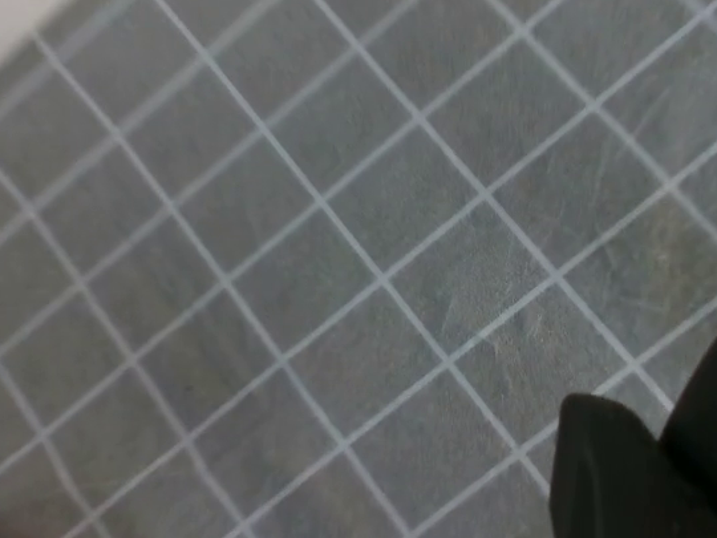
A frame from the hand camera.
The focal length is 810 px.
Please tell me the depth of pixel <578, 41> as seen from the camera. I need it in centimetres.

32.2 centimetres

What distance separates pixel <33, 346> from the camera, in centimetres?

37.1 centimetres

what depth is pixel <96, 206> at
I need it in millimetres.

378 millimetres

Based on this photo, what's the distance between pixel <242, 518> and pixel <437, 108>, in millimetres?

187 millimetres

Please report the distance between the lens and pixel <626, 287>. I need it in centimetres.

29.9 centimetres

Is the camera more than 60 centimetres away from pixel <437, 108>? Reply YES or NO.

NO

